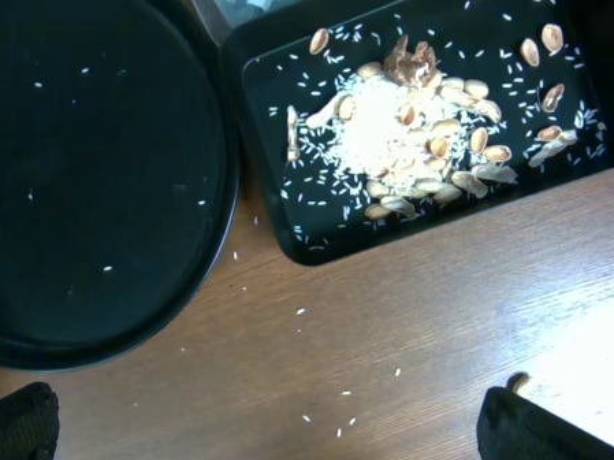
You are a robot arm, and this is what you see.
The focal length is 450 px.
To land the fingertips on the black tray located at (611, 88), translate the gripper 24.8 cm to the right, 4.3 cm up and 26.5 cm forward.
